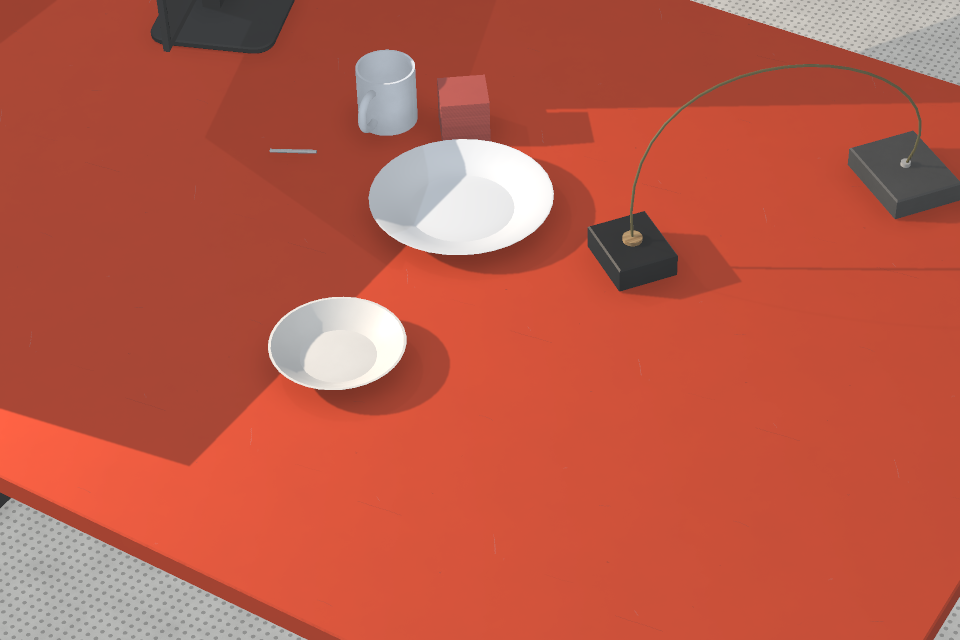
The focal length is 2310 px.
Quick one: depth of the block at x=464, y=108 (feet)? 9 ft
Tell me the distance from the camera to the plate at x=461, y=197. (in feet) 9 ft
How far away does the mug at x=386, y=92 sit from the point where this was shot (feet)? 9 ft
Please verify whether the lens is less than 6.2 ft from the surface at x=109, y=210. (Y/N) N
